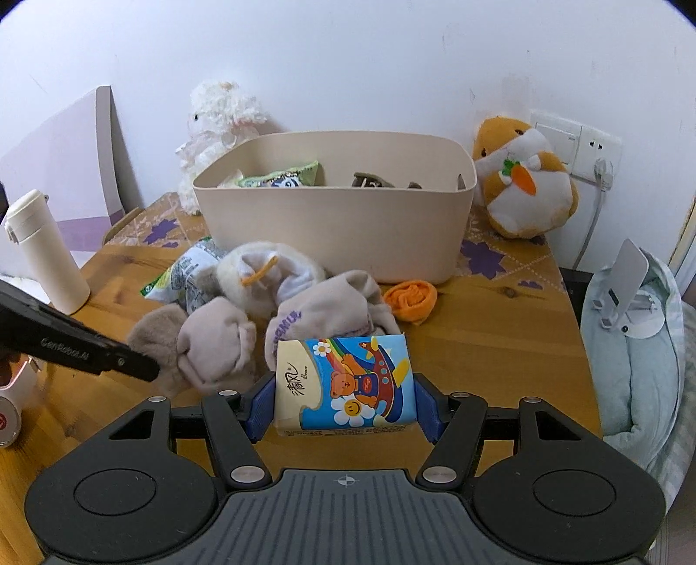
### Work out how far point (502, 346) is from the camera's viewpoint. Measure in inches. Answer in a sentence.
Point (502, 346) sits 10.8 inches from the camera.

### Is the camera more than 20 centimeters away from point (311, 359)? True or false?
false

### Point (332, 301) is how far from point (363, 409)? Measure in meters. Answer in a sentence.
From point (363, 409) to point (332, 301) it is 0.100 meters.

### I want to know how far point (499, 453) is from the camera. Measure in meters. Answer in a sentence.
The depth of point (499, 453) is 0.195 meters.

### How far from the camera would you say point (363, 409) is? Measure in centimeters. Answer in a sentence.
In camera coordinates, point (363, 409) has a depth of 12.0 centimeters.

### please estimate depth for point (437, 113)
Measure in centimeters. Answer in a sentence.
In camera coordinates, point (437, 113) has a depth of 39.6 centimeters.

